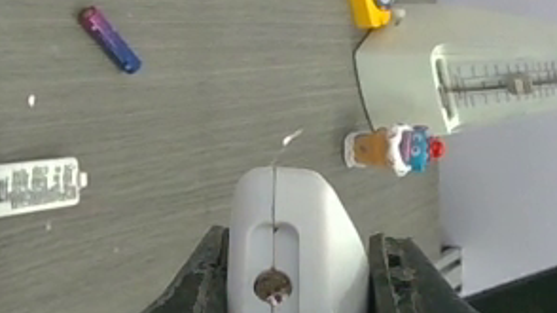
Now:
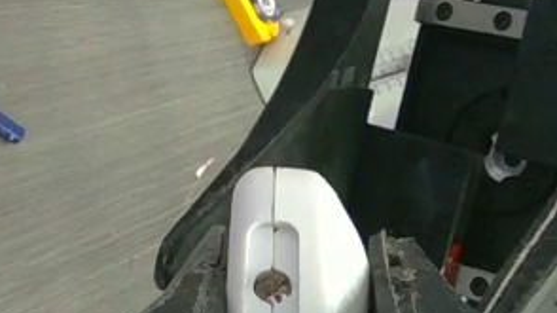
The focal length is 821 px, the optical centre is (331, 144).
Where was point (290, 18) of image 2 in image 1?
[402, 9]
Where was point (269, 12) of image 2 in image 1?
out of view
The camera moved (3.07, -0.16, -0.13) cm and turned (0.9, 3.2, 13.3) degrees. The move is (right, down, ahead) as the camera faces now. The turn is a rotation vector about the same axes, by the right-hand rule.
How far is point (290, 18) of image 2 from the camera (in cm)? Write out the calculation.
In image 1: (402, 9)
Lens distortion: small
Without the rotation = (402, 9) rotated by (-0.9, -3.2, -13.3) degrees = (325, 15)
Parallax in x = 325 - 290 = 35 px
Pixels from centre = 325 - 331 = -6 px
Depth = (focal length * move right - pixels from centre * move ahead) / parallax = (821 * 3.07 - (-6) * (-0.13)) / 35 = (2520.47 - 0.78) / 35 = 2519.69 / 35 = 72.0 cm
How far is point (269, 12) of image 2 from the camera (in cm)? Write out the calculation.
In image 1: out of view, so can't triangulate
Depth by eye: about 68.9 cm
